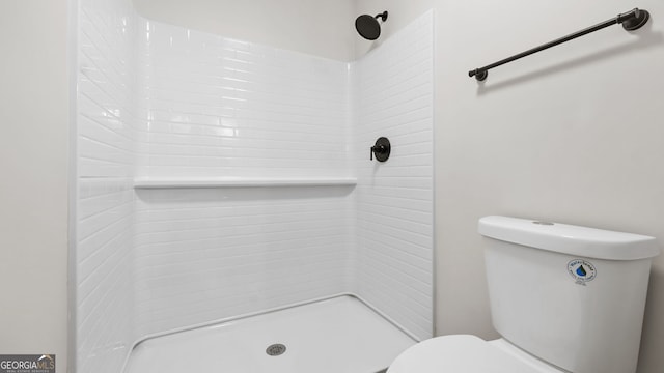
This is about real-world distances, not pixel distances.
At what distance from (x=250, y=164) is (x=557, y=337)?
1491mm

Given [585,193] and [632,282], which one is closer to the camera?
[632,282]

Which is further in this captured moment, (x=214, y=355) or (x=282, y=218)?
(x=282, y=218)

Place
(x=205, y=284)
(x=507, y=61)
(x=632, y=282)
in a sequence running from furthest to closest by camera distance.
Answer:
(x=205, y=284) > (x=507, y=61) > (x=632, y=282)

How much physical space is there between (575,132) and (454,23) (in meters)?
0.68

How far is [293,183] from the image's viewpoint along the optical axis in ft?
5.45

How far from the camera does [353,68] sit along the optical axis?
6.20 feet

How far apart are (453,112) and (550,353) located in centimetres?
90

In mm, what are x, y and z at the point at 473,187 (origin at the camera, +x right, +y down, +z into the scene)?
(574, 2, 1108)

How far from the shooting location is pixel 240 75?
158 centimetres

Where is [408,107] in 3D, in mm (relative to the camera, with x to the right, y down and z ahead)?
(396, -413, 1422)

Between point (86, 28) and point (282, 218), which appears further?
point (282, 218)

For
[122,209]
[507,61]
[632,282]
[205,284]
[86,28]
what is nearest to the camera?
[632,282]

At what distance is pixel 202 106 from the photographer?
1.50 m

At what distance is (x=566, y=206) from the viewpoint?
82 cm

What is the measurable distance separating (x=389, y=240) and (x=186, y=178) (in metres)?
1.16

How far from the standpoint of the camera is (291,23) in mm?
1713

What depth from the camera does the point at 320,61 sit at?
180 cm

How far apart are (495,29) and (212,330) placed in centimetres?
193

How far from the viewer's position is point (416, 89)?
1.37 metres

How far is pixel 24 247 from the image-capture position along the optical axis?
0.65 meters

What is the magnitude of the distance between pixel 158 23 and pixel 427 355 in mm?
1865

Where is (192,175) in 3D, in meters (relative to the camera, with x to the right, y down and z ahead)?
(-0.76, -0.06, 1.48)
